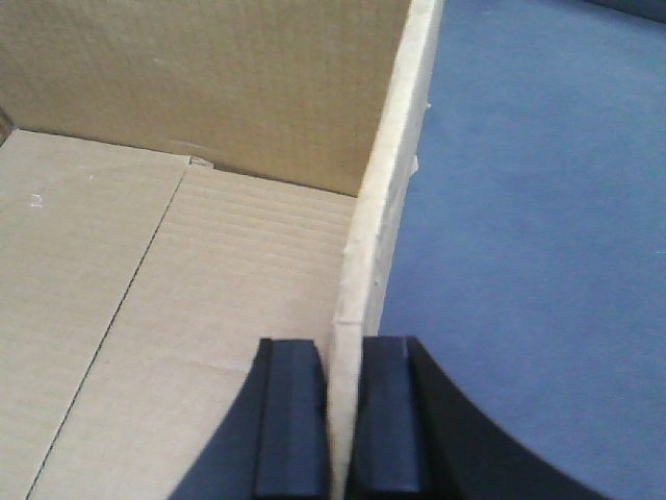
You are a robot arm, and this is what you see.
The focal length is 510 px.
depth offset the surface at (72, 285) relative to the surface at (392, 188) (millimeters): 201
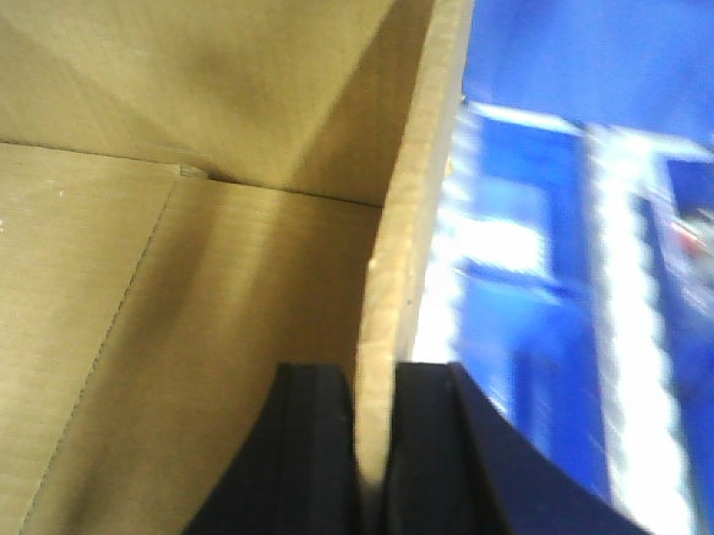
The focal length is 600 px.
depth offset the surface at (187, 98) relative to the surface at (424, 534) (millimeters): 226
